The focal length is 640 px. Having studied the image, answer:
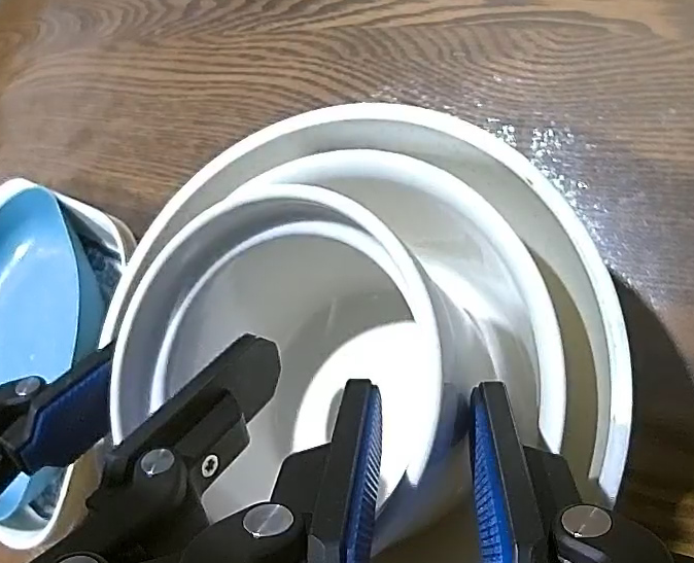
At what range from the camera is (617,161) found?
6.76 inches

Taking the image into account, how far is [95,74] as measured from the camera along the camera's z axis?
0.316 meters

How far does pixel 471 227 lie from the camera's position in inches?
5.16

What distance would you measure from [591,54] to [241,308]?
0.134 meters

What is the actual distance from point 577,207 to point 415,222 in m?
0.060

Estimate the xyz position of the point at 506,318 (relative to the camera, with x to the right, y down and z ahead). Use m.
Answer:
(0.034, 0.008, 0.132)

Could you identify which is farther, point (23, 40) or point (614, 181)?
point (23, 40)

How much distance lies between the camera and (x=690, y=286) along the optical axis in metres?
0.153

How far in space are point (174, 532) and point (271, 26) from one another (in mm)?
218

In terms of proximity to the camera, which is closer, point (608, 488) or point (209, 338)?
point (608, 488)

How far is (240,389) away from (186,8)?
0.230 m

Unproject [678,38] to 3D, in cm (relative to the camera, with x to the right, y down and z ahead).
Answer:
(10.4, -7.7, 17.1)

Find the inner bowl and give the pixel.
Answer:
(427, 423)

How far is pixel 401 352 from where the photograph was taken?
0.539 feet

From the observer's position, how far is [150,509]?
0.325 ft

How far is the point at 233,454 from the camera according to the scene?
13.1 cm

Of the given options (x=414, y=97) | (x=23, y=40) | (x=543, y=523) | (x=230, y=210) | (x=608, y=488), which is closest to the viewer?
(x=543, y=523)

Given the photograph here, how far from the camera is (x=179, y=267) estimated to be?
0.143 metres
